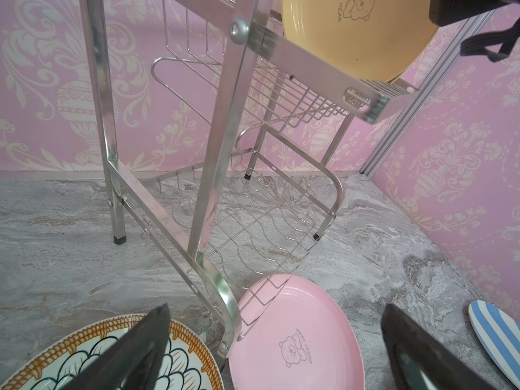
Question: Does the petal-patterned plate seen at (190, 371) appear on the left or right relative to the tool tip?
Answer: left

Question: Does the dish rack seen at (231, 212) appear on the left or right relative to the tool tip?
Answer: left

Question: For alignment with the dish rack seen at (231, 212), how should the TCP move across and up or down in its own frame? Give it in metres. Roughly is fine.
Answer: left: 0.09 metres, then down: 0.16 metres

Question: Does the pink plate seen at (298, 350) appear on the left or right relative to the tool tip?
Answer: right

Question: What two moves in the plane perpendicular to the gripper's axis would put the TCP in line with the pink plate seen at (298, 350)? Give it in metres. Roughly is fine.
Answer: right: 0.04 metres, then down: 0.26 metres

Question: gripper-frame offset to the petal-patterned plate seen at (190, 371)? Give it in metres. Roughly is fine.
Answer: left: 0.10 metres, then down: 0.20 metres, then forward: 0.08 metres

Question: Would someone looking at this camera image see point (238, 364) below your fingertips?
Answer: yes

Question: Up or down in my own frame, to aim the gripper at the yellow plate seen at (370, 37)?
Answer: up

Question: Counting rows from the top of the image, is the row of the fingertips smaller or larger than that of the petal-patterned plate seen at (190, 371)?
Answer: smaller

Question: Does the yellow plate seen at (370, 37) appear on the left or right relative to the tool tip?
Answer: right

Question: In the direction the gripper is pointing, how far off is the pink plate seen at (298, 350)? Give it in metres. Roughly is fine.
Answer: 0.13 metres

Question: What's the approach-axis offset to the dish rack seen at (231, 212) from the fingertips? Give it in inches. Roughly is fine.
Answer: 14 inches

